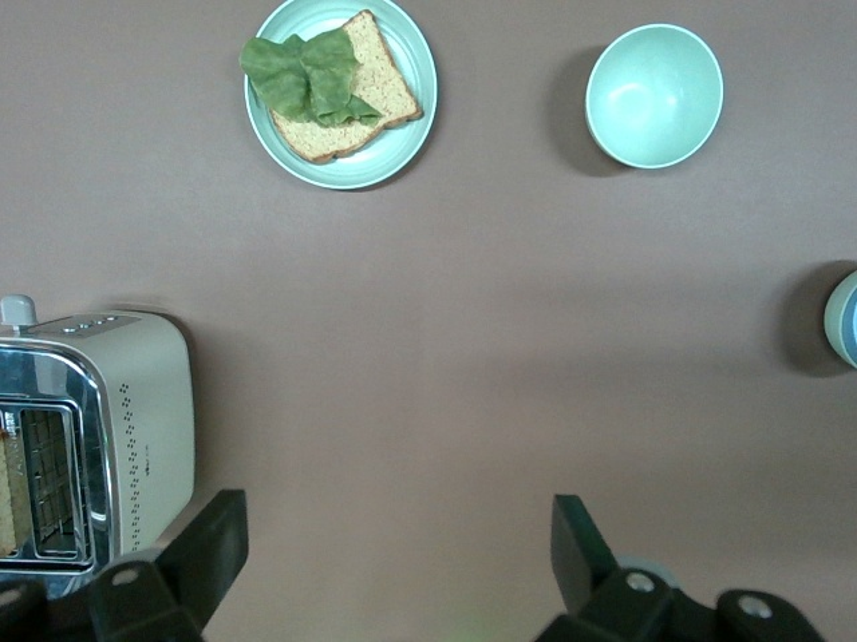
the toaster distance from lens (centimetres): 44
sideways move to the toaster (centimetres; positive means right): -27
